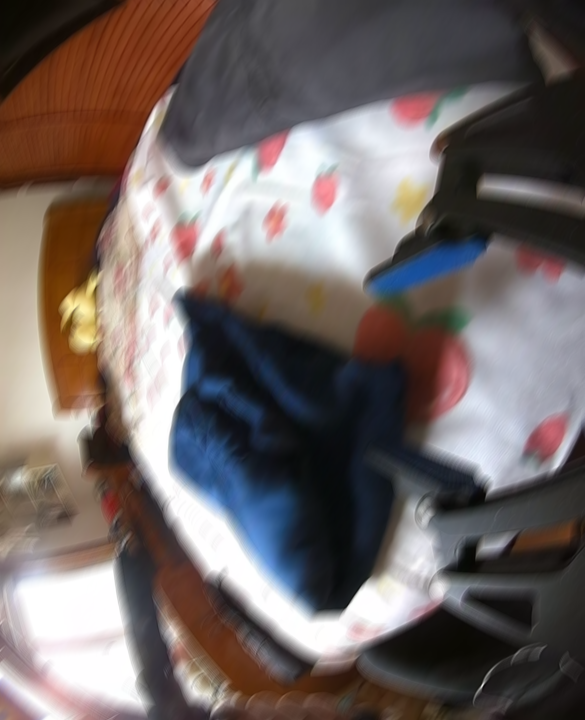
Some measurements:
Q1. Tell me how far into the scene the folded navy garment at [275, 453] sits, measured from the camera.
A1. 180 millimetres

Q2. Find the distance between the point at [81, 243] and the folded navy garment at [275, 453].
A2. 1828 millimetres

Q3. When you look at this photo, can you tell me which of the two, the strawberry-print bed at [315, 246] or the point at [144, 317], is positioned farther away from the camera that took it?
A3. the point at [144, 317]

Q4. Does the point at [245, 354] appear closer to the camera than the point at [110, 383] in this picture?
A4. yep

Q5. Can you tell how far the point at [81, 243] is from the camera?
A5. 1158 millimetres

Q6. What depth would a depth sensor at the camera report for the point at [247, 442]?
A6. 200 millimetres

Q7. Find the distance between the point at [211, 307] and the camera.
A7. 277 millimetres

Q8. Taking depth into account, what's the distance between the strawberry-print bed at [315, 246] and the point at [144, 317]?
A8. 611 millimetres

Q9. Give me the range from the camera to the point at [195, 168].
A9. 257 millimetres

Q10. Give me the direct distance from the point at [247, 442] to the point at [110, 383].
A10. 1539 millimetres

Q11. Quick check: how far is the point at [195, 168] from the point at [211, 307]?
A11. 184 millimetres

